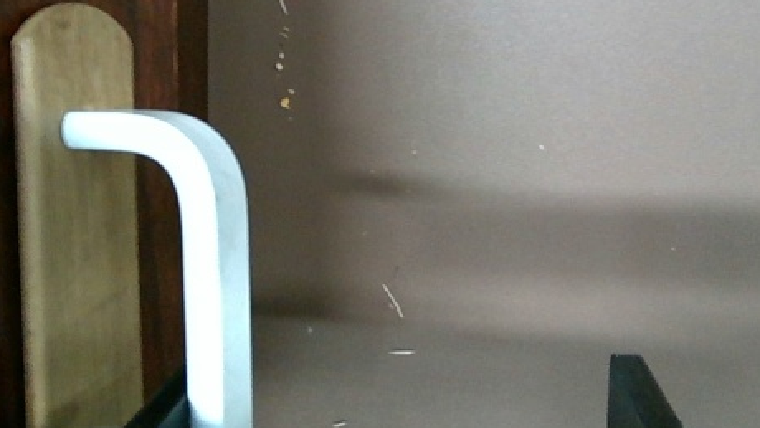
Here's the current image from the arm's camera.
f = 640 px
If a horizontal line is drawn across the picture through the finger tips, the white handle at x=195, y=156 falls above it.
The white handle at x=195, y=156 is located 82 millimeters from the end effector's fingertips.
